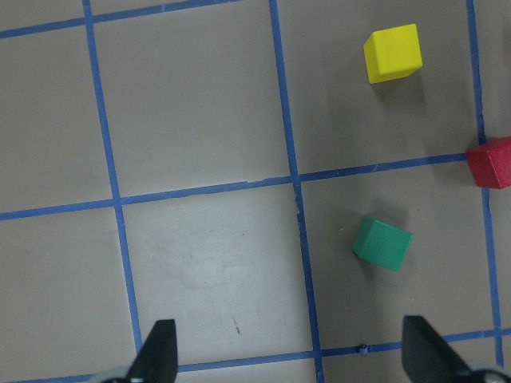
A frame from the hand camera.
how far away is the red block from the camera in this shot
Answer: The red block sits about 427 mm away.
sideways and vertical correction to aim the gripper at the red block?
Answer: Correction is 253 mm right and 65 mm up.
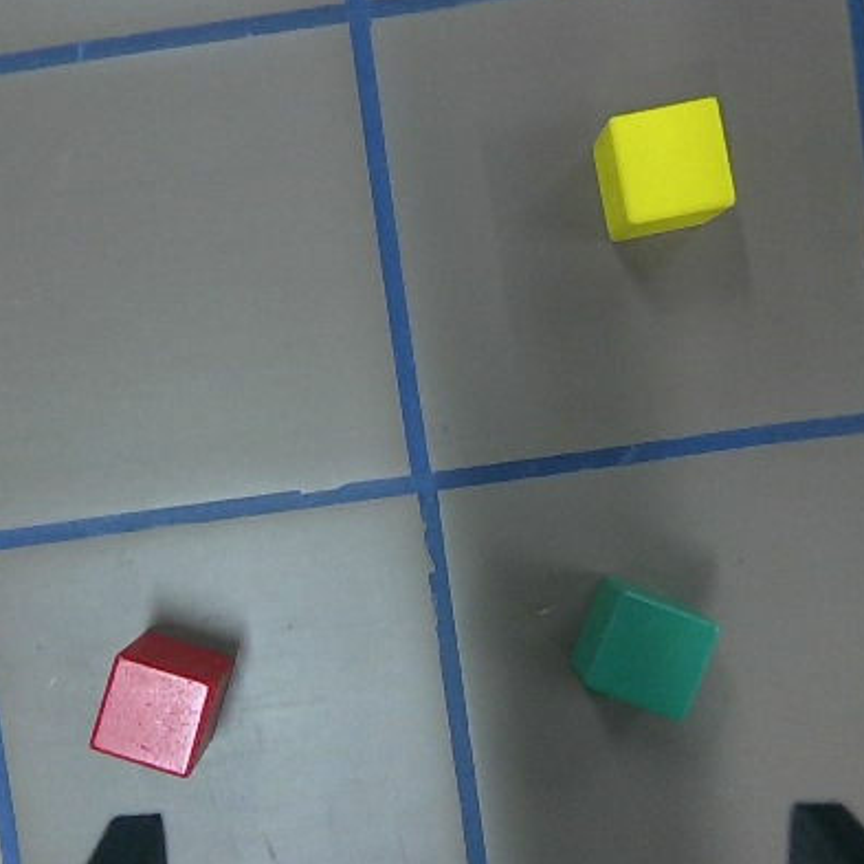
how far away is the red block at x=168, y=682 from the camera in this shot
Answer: The red block at x=168, y=682 sits about 475 mm away.
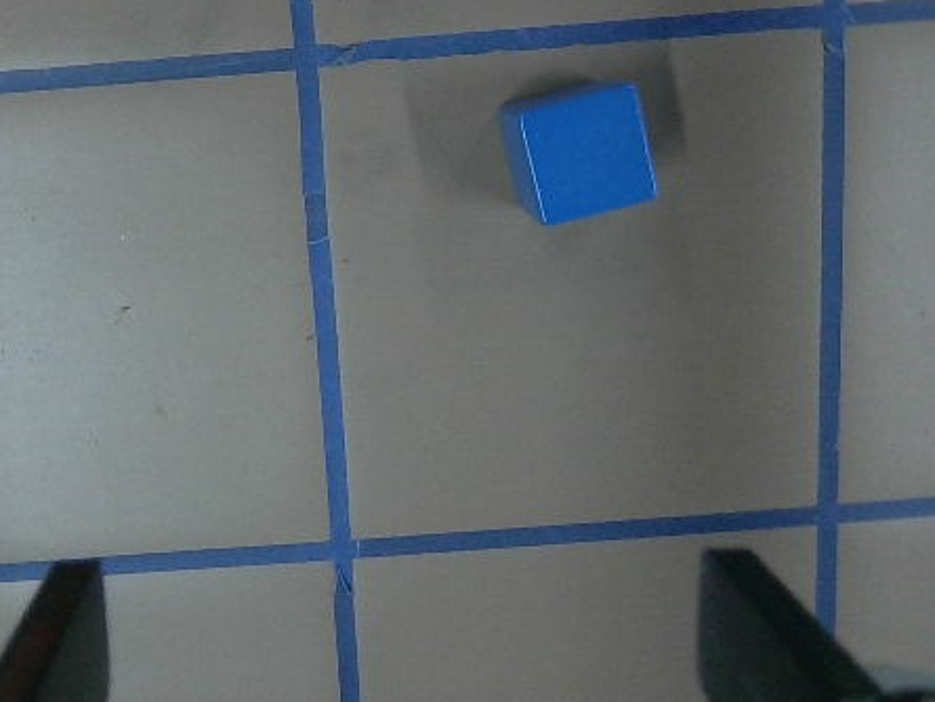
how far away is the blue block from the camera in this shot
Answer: The blue block sits about 396 mm away.
